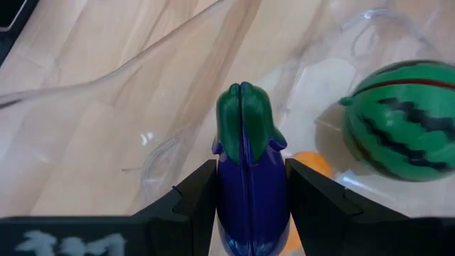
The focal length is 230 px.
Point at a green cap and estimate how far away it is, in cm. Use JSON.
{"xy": [244, 121], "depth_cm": 8.2}
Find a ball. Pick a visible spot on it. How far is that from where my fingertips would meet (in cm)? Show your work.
Where the fingertips would meet: at (250, 168), depth ≈ 10.9 cm
Ball: at (402, 121), depth ≈ 9.8 cm
Forward = object depth − fingertip depth = 9.8 − 10.9 = -1.1 cm
Right of the fingertips ≈ 6.4 cm
Down from the fingertips ≈ -2.2 cm
Distance = √(forward² + right² + down²) = √((-1.1)² + 6.4² + (-2.2)²) = 6.9 cm
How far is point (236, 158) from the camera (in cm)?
8.3
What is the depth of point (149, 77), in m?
0.178
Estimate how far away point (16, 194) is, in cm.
17.5
